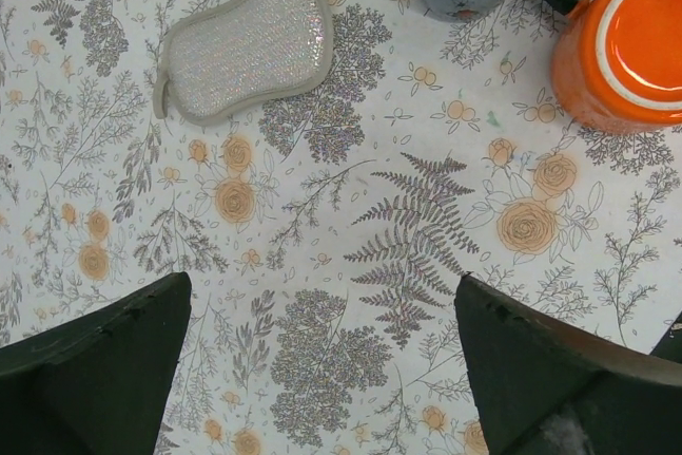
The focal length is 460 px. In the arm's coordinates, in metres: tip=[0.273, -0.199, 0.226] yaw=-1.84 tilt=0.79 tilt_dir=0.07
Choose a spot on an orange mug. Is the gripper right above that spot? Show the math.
Orange mug: pixel (663, 49)
Where the gripper would land: (412, 213)
Gap right in the picture ~ 0.131 m
Gap up in the picture ~ 0.094 m
Picture right, in the arm's axes = (cos(yaw), sin(yaw)) = (cos(-1.84), sin(-1.84)) = (-0.266, -0.964)
Picture up, in the arm's axes = (-sin(yaw), cos(yaw)) = (0.964, -0.266)
Move = gap right * picture right + gap up * picture up = 0.131 * (-0.266, -0.964) + 0.094 * (0.964, -0.266) = (0.056, -0.151) m
New position = tip + move = (0.273, -0.199) + (0.056, -0.151) = (0.329, -0.350) m
Distance to move = sqrt(0.056**2 + (-0.151)**2) = 0.161 m
Lined up (within 0.02 m)? 0.161 >= 0.02, so no
